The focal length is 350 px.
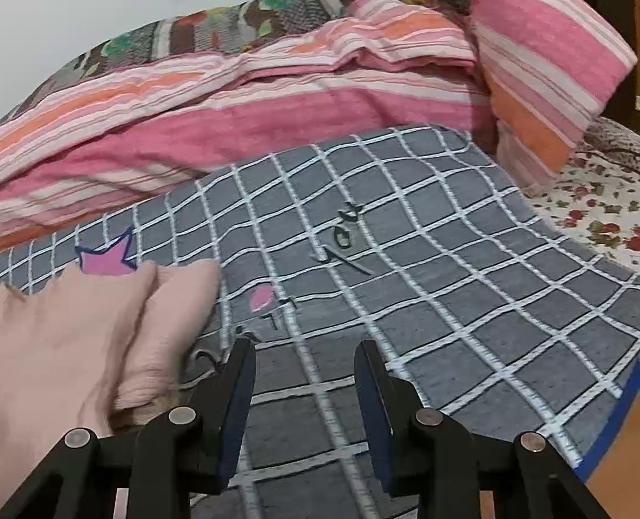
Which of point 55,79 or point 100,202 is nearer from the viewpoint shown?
point 100,202

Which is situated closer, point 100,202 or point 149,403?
point 149,403

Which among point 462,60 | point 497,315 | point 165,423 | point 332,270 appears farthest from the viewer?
point 462,60

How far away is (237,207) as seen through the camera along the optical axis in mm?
337

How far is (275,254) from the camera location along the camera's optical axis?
285mm

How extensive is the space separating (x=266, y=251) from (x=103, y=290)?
0.500 feet

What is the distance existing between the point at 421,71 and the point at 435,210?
20.2cm

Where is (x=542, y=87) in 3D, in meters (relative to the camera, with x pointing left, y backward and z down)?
(-0.213, -0.256, -0.162)

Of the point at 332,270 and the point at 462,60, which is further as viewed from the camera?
the point at 462,60

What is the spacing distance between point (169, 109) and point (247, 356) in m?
0.368

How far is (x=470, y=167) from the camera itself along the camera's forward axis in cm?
30.6

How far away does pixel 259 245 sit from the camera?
29.4 cm

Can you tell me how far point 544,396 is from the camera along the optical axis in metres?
0.127

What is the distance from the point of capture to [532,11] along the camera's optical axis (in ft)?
0.788

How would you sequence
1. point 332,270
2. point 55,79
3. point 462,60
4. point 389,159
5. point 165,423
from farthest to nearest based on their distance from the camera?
point 55,79, point 462,60, point 389,159, point 332,270, point 165,423

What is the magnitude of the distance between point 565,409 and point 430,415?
0.317 ft

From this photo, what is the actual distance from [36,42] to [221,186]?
1.894ft

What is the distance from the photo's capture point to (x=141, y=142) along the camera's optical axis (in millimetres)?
355

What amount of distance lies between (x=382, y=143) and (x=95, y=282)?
1.019ft

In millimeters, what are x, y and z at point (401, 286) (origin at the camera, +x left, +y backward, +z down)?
(-54, -230, 18)

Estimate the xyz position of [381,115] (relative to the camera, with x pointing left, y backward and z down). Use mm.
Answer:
(-70, -370, -161)

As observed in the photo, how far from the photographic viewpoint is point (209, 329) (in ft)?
0.737

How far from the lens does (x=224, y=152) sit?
372 mm
